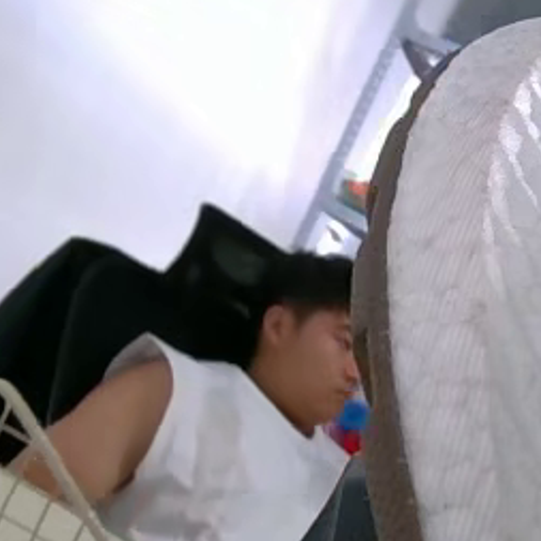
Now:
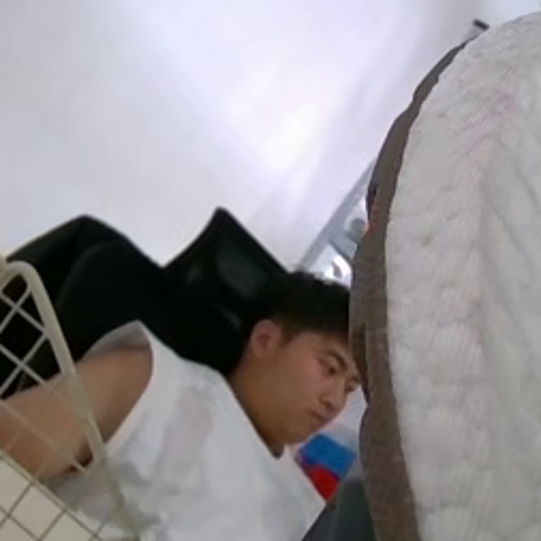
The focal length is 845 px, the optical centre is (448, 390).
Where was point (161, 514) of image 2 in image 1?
[209, 518]
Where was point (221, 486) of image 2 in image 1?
[261, 479]
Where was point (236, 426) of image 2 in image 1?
[264, 417]
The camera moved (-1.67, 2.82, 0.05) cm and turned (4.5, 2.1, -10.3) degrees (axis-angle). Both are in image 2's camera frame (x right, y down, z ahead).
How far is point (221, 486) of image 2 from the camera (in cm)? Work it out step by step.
In image 1: (261, 479)
Lens distortion: small
Corrected for the turn = (261, 479) rotated by (-4.5, -2.1, 10.3) degrees = (207, 509)
Shift in y = 509 − 486 = 23 px
Pixels from centre = 509 − 390 = 119 px
Depth = (focal length × move down − pixels from centre × move ahead) / shift = (845 × 2.82 − 119 × 0.05) / 23 = (2382.9 − 5.95) / 23 = 2376.95 / 23 = 103.3 cm
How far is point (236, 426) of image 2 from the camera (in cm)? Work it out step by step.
In image 1: (264, 417)
Lens distortion: small
Corrected for the turn = (264, 417) rotated by (-4.5, -2.1, 10.3) degrees = (223, 447)
Shift in y = 447 − 426 = 21 px
Pixels from centre = 447 − 390 = 57 px
Depth = (focal length × move down − pixels from centre × move ahead) / shift = (845 × 2.82 − 57 × 0.05) / 21 = (2382.9 − 2.85) / 21 = 2380.05 / 21 = 113.3 cm
